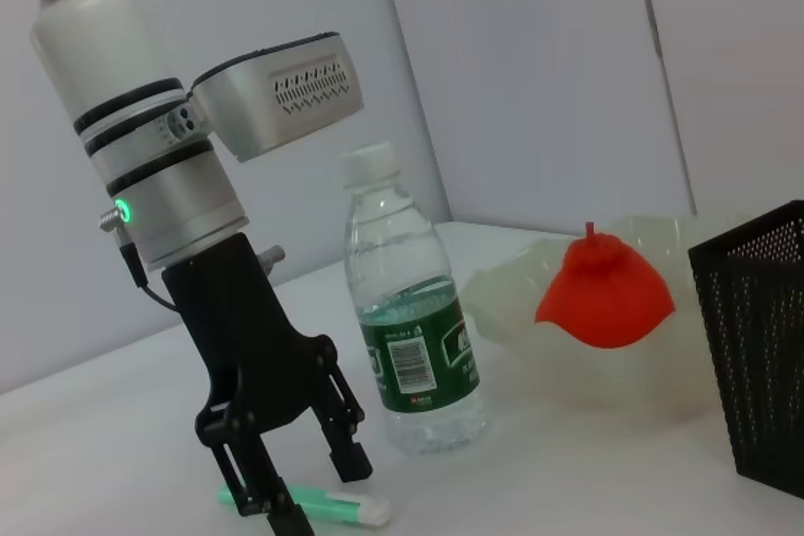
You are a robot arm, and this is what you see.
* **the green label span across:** 2.2 in
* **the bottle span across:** 2.2 in
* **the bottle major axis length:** 6.9 in
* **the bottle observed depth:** 18.9 in
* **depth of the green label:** 18.9 in
